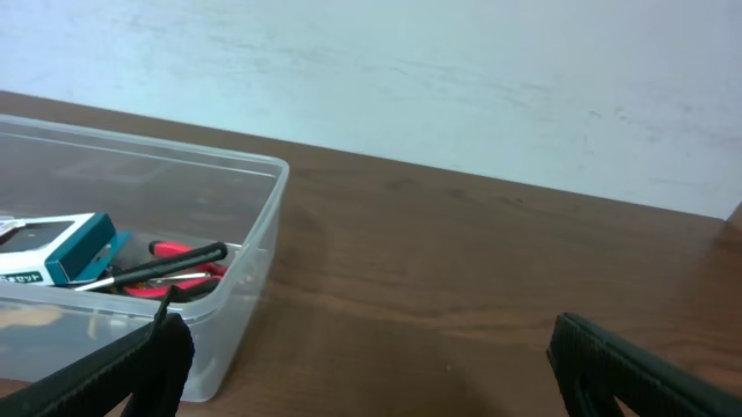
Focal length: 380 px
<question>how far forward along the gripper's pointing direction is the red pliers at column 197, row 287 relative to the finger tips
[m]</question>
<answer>Approx. 0.170 m.</answer>
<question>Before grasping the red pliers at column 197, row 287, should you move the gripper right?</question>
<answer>No</answer>
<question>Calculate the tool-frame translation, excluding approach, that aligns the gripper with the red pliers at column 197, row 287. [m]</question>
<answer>Left 0.136 m, down 0.110 m.</answer>
